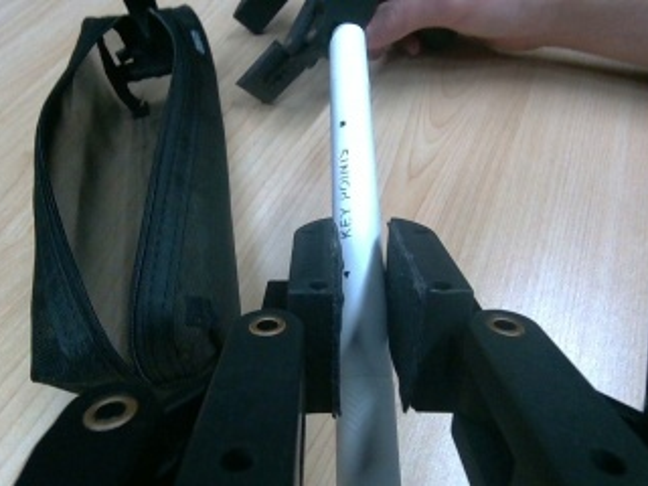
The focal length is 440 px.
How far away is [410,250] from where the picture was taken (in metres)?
0.091

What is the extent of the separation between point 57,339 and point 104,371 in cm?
1.7

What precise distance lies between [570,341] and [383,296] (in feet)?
0.440

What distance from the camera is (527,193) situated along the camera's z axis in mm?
239

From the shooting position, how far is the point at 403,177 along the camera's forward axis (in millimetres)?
247

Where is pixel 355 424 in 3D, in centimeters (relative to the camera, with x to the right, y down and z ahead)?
(0.6, 3.7, 9.0)

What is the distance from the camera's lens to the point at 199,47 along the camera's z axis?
21.1cm

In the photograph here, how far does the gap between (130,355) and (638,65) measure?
0.327 metres

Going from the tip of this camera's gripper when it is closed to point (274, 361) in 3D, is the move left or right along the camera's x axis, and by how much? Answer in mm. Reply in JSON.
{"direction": "left", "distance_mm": 16}

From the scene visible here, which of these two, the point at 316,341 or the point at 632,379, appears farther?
the point at 632,379

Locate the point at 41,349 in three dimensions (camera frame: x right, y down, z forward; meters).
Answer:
(-0.088, 0.033, 0.134)

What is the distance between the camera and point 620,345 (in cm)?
19.3

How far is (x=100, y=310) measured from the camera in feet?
0.664

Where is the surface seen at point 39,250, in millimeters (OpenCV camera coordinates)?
(-95, 2, 144)

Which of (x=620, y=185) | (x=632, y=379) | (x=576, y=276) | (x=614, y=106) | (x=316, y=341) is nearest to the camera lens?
(x=316, y=341)

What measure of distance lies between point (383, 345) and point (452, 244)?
0.137 m

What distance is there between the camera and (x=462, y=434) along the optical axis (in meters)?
0.077

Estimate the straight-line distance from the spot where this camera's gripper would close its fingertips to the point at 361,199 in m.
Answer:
0.021

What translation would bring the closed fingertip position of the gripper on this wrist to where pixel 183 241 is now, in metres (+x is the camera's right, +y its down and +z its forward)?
(-0.057, -0.007, 0.035)

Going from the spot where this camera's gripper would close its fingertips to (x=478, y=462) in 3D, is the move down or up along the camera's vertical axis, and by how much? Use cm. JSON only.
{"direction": "down", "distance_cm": 2.9}

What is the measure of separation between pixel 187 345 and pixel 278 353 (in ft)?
0.285

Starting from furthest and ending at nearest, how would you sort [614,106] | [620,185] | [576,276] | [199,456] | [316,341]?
1. [614,106]
2. [620,185]
3. [576,276]
4. [316,341]
5. [199,456]

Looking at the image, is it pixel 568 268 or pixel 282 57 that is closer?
pixel 568 268

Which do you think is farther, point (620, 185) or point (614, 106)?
point (614, 106)

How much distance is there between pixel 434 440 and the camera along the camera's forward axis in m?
0.173

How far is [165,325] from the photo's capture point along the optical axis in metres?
0.138

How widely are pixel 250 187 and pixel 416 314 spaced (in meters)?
0.181
